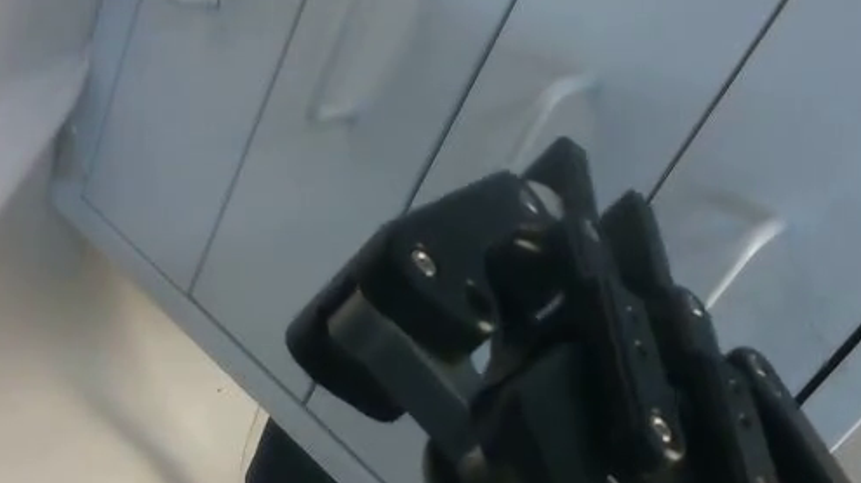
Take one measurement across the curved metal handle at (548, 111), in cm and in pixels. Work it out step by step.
Physical size ≈ 3.5 cm
Opposite edges: (511, 155), (580, 75)
Apparent size = √((580 − 511)² + (155 − 75)²) = 106 px
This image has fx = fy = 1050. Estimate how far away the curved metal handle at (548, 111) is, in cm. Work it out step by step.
Depth = focal length × physical size / apparent size = 1050 × 3.5 / 106 = 34.7 cm
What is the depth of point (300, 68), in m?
0.406
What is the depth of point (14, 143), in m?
0.454
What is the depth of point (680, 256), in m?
0.334
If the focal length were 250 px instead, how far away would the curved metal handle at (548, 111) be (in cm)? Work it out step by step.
Depth = focal length × physical size / apparent size = 250 × 3.5 / 106 = 8.3 cm
